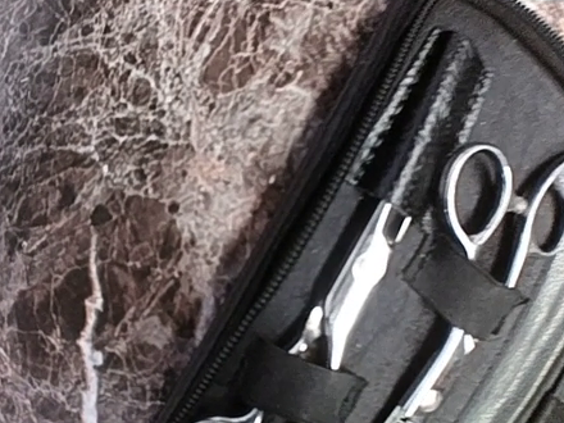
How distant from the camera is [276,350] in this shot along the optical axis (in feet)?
0.364

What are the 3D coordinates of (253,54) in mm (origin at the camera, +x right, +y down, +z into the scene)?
(-8, -44, 117)

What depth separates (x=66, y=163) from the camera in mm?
111

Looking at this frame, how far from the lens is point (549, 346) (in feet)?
0.434

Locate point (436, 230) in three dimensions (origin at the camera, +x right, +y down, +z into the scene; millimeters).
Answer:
(44, 5, 121)

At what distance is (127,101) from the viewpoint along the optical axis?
113 mm

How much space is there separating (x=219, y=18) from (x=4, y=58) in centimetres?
6.5

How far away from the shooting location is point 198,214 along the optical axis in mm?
118

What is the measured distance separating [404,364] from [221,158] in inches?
3.22

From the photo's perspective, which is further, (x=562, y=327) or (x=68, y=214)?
(x=562, y=327)

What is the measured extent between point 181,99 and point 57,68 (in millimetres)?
38

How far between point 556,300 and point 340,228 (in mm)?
87

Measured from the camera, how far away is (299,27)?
0.119m

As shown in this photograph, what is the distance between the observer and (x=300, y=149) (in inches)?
4.78

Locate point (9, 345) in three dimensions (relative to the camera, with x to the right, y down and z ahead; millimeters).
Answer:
(-83, 41, 112)

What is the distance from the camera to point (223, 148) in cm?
11.8

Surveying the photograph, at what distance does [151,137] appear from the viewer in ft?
0.376

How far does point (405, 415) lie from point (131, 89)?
0.406 feet

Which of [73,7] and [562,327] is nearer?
[73,7]

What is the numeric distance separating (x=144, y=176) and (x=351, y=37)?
72 millimetres
